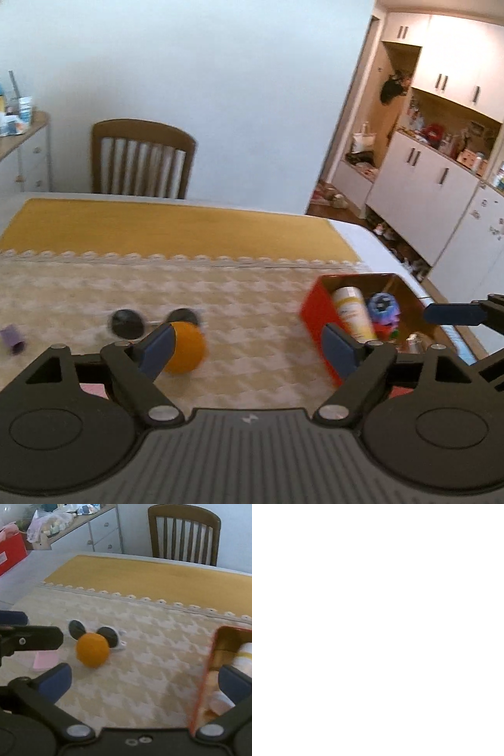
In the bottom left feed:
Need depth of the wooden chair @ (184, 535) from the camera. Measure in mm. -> 1110 millimetres.
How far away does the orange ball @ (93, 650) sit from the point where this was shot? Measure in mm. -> 339 millimetres.
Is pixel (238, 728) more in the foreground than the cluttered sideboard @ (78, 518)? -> Yes.
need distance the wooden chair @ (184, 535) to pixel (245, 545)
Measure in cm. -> 34.1 centimetres.
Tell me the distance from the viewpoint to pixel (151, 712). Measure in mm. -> 289 millimetres.
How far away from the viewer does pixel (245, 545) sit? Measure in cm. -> 102.9 centimetres.
